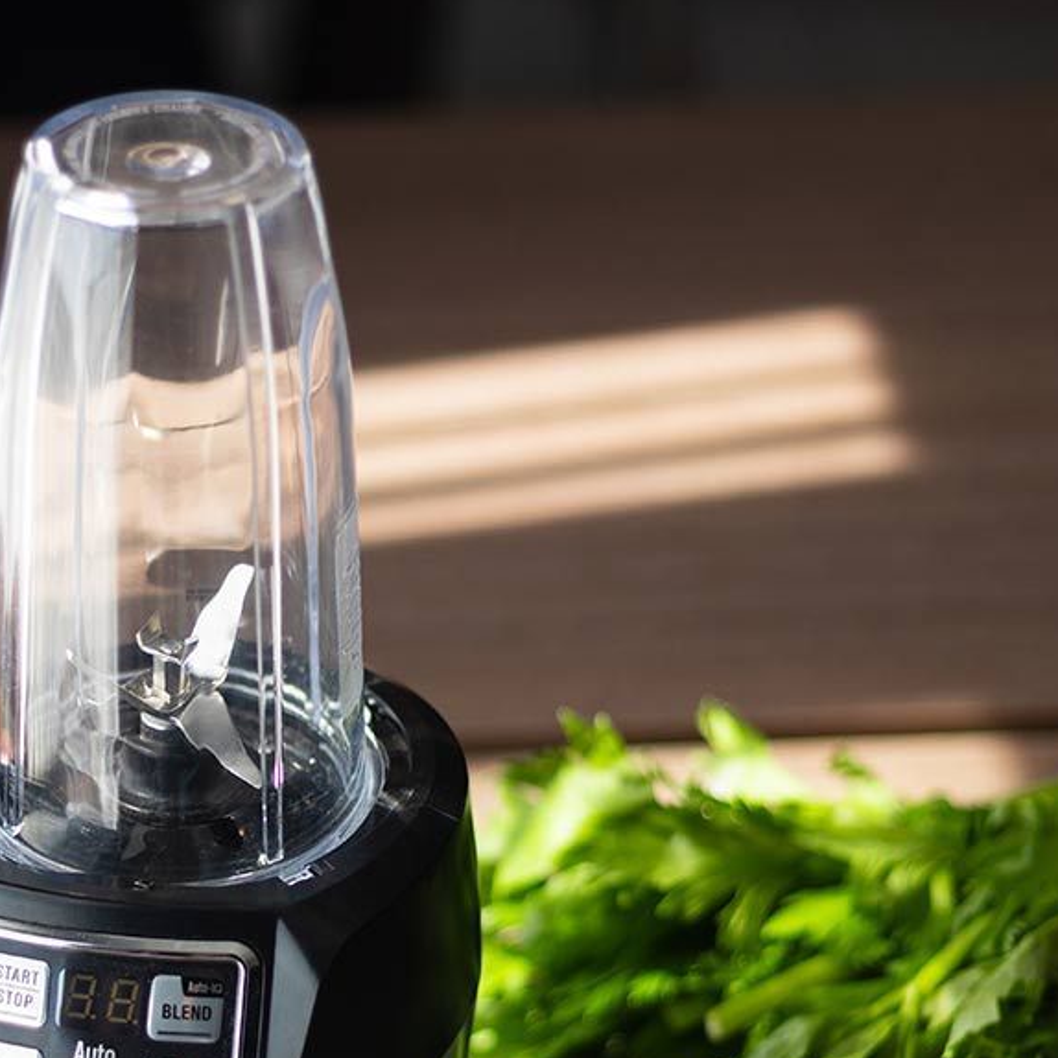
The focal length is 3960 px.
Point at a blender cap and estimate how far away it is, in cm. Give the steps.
Location: (170, 507)
Endpoints: (170, 93), (170, 878)
Size in pixels = 878 - 93 = 785 px
True size ≈ 19.1 cm
Distance from the camera = focal length * true size / size in pixels = 3960 * 19.1 / 785 = 96.4 cm
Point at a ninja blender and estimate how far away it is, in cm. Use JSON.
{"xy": [172, 933], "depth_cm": 92.2}
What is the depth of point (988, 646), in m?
1.372
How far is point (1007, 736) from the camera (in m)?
1.320
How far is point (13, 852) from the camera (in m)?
0.949
